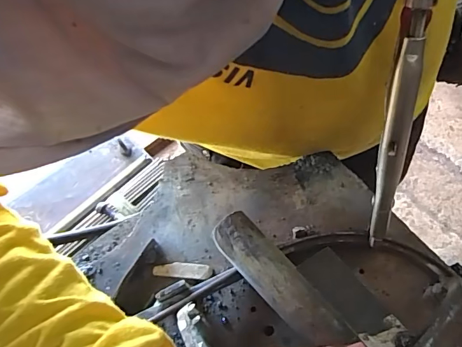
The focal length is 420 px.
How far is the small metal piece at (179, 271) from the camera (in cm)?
33.8
